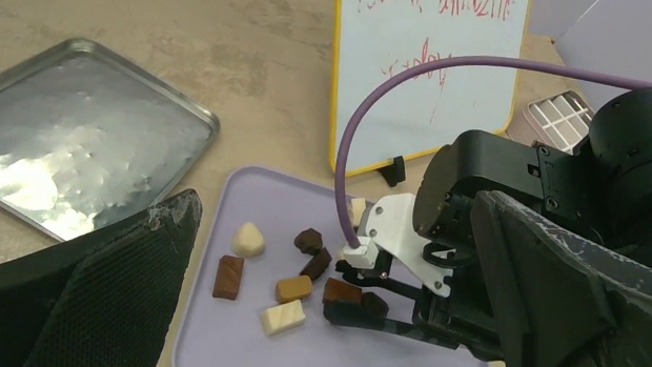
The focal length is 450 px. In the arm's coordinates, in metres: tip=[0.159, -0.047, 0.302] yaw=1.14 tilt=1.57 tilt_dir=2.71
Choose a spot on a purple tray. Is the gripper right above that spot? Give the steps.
Purple tray: pixel (271, 199)
Going straight down, the gripper lands: below the image
Error right in the image ≈ 0.034 m
Error up in the image ≈ 0.181 m
Image right, in the arm's axes = (cos(yaw), sin(yaw)) = (cos(1.14), sin(1.14)) = (0.418, 0.909)
Image up, in the arm's axes = (-sin(yaw), cos(yaw)) = (-0.909, 0.418)
Move = error right × image right + error up × image up = 0.034 × (0.418, 0.909) + 0.181 × (-0.909, 0.418) = (-0.150, 0.107) m
Goal = tip + move = (0.159, -0.047) + (-0.150, 0.107) = (0.009, 0.060) m
Length of the move = √((-0.150)² + 0.107²) = 0.184 m
Lined up (within 0.02 m)? 0.184 ≥ 0.02, so no
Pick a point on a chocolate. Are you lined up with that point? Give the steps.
Chocolate: pixel (227, 280)
Going straight down, the gripper lands: below the image
Error right in the image ≈ 0.004 m
Error up in the image ≈ 0.082 m
Image right, in the arm's axes = (cos(yaw), sin(yaw)) = (cos(1.14), sin(1.14)) = (0.418, 0.909)
Image up, in the arm's axes = (-sin(yaw), cos(yaw)) = (-0.909, 0.418)
Move = error right × image right + error up × image up = 0.004 × (0.418, 0.909) + 0.082 × (-0.909, 0.418) = (-0.073, 0.038) m
Goal = tip + move = (0.159, -0.047) + (-0.073, 0.038) = (0.086, -0.009) m
Length of the move = √((-0.073)² + 0.038²) = 0.082 m
Lined up (within 0.02 m)? 0.082 ≥ 0.02, so no
